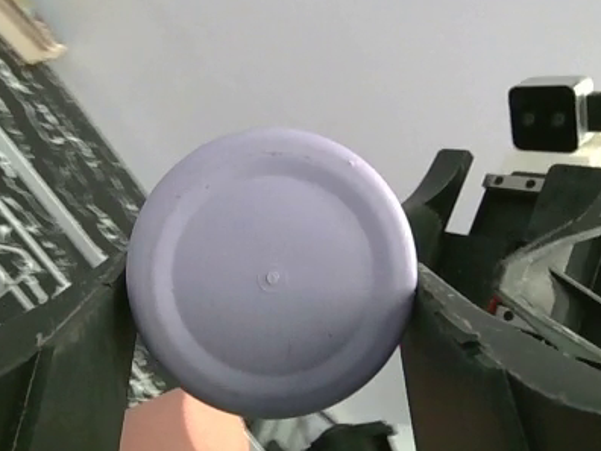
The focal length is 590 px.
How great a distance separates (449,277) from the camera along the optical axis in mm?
340

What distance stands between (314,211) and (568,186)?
243 mm

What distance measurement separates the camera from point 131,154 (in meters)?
0.800

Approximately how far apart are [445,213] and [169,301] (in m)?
0.253

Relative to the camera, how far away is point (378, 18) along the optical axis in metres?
0.751

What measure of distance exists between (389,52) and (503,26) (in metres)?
0.142

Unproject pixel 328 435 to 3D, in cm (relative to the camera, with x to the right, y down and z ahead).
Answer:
(2.5, 18.8, 54.2)

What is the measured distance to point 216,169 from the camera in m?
0.121

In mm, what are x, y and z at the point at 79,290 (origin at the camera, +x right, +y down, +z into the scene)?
(-43, 13, 115)

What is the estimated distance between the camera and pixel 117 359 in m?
0.120

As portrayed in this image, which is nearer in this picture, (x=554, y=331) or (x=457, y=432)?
(x=457, y=432)

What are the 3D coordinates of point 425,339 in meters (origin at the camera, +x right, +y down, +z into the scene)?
(0.025, 0.023, 0.120)

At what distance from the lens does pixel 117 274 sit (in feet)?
0.416

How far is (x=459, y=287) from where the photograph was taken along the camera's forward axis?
0.335 meters

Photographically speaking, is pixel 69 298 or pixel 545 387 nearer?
pixel 545 387

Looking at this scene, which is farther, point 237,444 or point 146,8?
point 146,8

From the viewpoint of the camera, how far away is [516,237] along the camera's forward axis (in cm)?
33.8

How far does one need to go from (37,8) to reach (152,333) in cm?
84.1

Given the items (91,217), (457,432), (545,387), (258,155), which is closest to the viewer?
(545,387)

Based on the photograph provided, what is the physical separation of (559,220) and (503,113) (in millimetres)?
486

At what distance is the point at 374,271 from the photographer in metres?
0.123

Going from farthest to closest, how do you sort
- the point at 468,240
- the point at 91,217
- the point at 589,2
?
the point at 589,2 → the point at 91,217 → the point at 468,240

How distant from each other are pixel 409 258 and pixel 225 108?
0.715 meters
